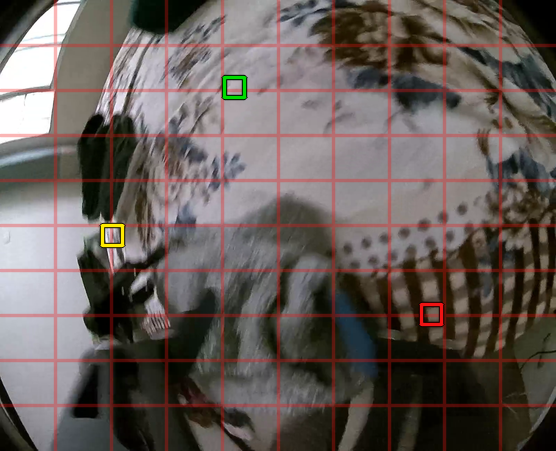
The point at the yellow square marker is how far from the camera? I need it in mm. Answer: 643 millimeters.
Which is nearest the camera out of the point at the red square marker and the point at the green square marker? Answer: The point at the red square marker.
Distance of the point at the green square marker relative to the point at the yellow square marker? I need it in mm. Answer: 721 millimeters.
